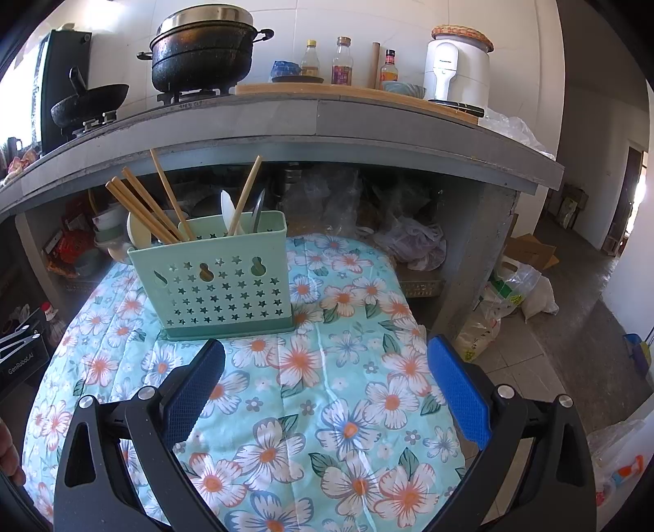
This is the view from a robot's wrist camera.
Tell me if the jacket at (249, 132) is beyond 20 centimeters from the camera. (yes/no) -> Can't see any jacket.
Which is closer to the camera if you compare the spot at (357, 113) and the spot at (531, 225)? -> spot at (357, 113)
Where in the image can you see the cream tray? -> Cream tray not visible.
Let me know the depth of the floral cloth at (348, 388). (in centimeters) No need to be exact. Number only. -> 26
